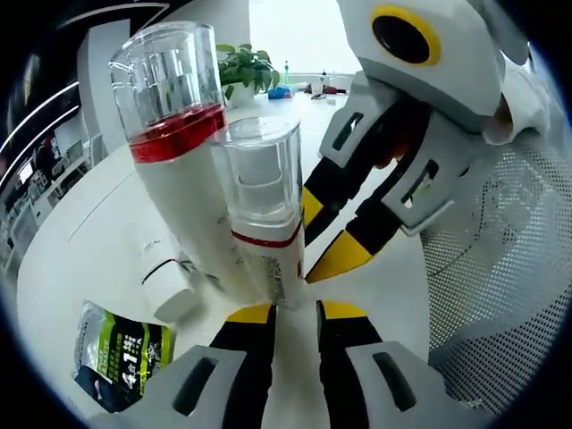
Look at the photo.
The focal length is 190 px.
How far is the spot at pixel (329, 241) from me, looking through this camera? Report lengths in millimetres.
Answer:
174
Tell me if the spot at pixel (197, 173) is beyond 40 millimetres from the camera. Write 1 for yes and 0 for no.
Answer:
1
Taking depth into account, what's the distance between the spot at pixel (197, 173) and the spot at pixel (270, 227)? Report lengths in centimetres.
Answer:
3.4
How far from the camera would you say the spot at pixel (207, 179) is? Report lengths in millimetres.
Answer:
66
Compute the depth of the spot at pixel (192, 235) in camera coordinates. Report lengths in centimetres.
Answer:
8.0
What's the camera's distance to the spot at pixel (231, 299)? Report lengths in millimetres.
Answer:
133
